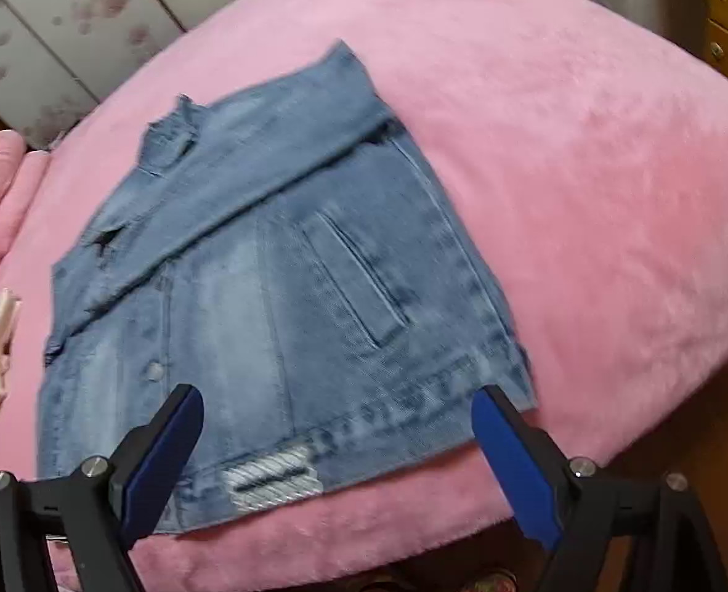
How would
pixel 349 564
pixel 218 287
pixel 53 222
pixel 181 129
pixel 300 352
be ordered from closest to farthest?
pixel 349 564 < pixel 300 352 < pixel 218 287 < pixel 181 129 < pixel 53 222

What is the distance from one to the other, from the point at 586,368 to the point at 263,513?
0.705 feet

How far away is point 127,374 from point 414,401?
0.28 meters

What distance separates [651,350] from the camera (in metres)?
0.17

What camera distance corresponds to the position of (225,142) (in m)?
0.44

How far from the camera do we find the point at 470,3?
1.323 ft

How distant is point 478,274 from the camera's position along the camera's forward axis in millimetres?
231

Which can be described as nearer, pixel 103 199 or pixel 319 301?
pixel 319 301

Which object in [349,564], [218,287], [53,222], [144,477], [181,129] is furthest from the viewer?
[53,222]

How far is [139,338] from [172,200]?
193mm

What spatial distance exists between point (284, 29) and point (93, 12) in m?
1.74

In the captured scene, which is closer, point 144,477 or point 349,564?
point 144,477

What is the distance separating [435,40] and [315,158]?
0.22 meters

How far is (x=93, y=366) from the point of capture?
0.34 meters

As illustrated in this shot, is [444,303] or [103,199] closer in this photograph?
[444,303]

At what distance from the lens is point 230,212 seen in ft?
1.18

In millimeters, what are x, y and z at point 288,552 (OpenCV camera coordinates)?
(-47, 170, 206)

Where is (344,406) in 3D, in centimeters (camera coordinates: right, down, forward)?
(-1.1, 6.7, 22.5)

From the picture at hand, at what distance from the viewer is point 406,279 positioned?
24.9cm

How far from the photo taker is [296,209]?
32.3 centimetres

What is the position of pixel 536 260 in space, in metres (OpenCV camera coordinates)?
(0.110, -0.022, 0.223)

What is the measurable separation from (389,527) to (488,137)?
29.0 centimetres

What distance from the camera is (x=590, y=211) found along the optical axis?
22.0cm
